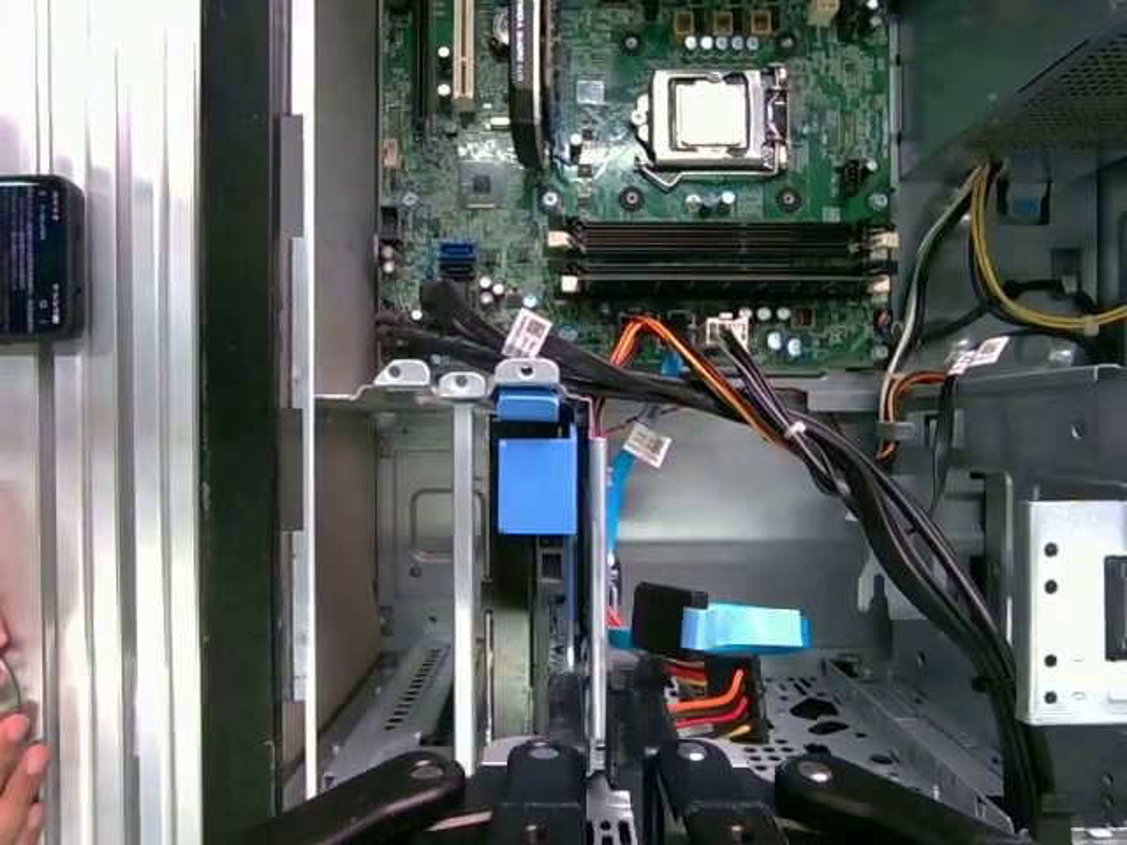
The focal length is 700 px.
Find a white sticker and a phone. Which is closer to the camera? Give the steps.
White sticker: at (530, 330), depth ≈ 25.8 cm
Phone: at (41, 206), depth ≈ 33.3 cm
Compare the depths: 25.8 < 33.3
Closer to the camera: white sticker
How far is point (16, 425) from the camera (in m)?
0.35
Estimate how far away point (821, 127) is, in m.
0.33
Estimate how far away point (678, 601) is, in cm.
13.9
